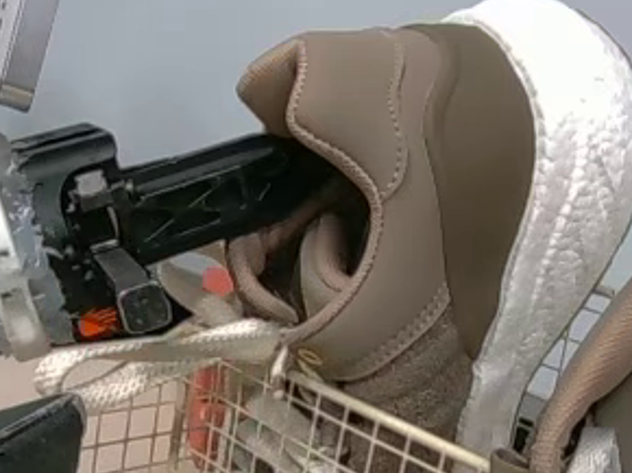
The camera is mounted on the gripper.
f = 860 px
how far between the surface at (x=107, y=229) and the surface at (x=142, y=330)
Answer: 2.7 cm
how far between the surface at (x=471, y=62) and the surface at (x=9, y=171)
Answer: 11.8 cm
how far between the surface at (x=73, y=321) and the surface at (x=14, y=458)
Answer: 15.3 cm
depth of the surface at (x=73, y=321)
Answer: 22.6 cm
Estimate how far from the lens the surface at (x=107, y=229) is.
Answer: 22.2 cm
